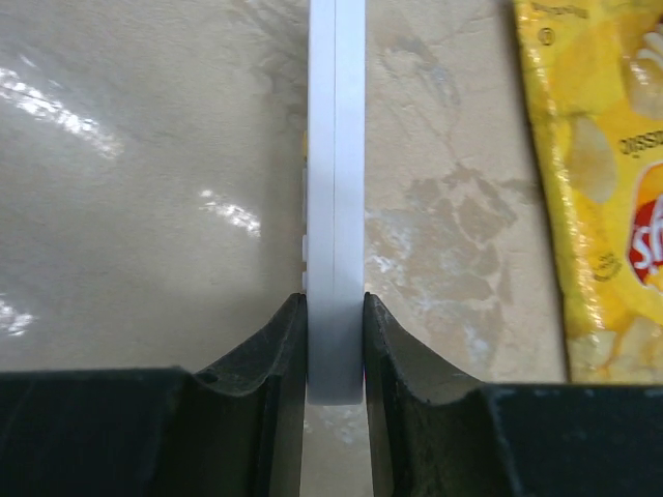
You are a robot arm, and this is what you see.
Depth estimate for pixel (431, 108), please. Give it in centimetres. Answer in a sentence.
Along the camera's viewing axis, pixel (431, 108) is 19.6 centimetres out.
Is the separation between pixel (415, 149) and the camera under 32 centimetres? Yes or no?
Yes.
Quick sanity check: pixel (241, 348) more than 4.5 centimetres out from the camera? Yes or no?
Yes.
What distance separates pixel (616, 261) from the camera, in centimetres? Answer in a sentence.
Along the camera's viewing axis, pixel (616, 261) is 22.2 centimetres out.
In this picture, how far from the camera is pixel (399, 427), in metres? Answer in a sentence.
Pixel (399, 427) has a depth from the camera of 0.063 metres.
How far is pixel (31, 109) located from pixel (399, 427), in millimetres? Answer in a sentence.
Pixel (31, 109) and pixel (399, 427) are 152 millimetres apart.
